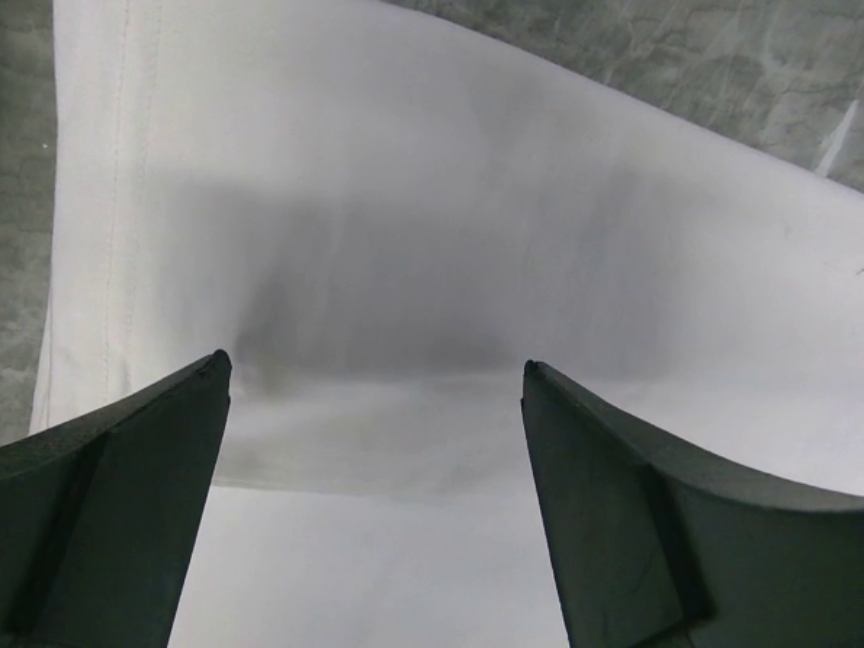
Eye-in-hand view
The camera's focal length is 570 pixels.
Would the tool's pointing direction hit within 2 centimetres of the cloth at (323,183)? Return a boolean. False
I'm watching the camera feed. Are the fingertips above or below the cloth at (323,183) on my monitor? Below
